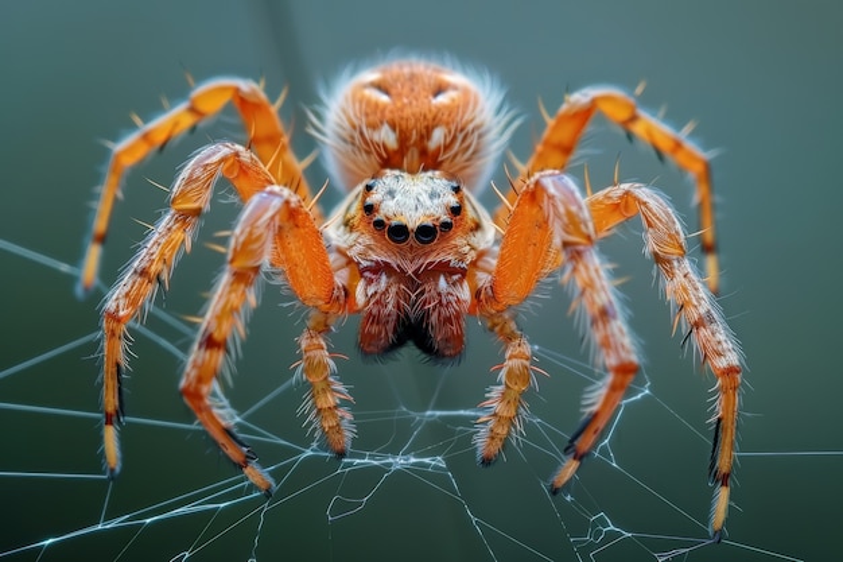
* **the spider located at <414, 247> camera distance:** 2 inches
